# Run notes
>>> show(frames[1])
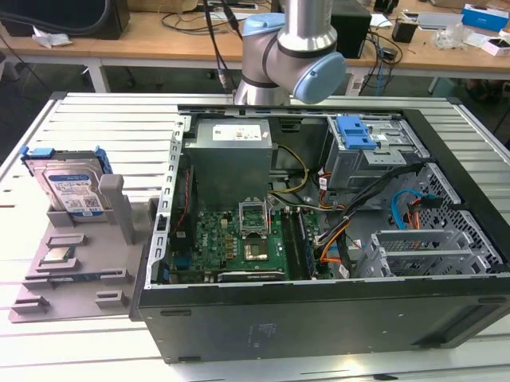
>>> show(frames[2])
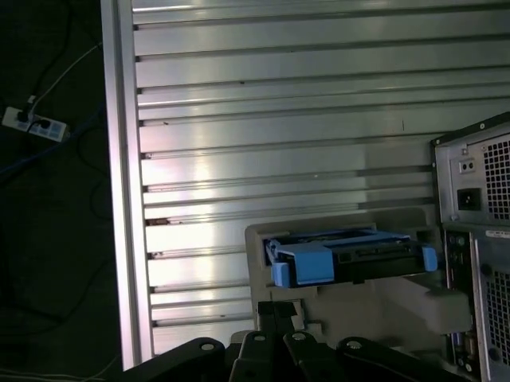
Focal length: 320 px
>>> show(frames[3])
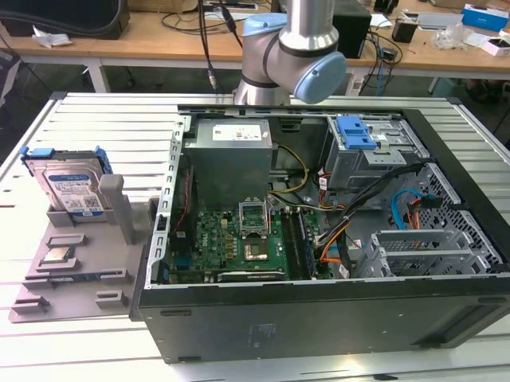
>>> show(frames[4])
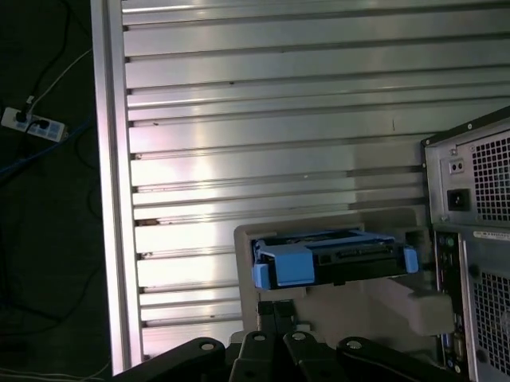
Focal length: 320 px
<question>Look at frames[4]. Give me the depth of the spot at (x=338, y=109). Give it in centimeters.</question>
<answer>38.8</answer>
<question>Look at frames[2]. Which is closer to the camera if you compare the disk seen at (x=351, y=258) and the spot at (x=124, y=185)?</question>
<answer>disk seen at (x=351, y=258)</answer>
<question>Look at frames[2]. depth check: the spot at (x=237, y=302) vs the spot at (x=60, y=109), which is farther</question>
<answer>spot at (x=60, y=109)</answer>
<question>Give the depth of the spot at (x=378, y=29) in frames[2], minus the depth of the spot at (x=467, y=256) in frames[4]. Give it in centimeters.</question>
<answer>8.0</answer>
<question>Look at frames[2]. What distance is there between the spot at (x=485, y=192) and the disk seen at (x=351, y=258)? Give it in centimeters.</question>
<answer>20.1</answer>
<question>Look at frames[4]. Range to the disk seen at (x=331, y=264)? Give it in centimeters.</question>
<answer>22.3</answer>
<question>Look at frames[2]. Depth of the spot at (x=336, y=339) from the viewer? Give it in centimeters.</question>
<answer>36.6</answer>
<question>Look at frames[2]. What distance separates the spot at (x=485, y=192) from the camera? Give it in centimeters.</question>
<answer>32.1</answer>
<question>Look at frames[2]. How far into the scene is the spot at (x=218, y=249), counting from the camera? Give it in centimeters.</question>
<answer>37.7</answer>
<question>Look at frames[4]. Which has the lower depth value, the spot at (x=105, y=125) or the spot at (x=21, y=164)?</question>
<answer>spot at (x=105, y=125)</answer>
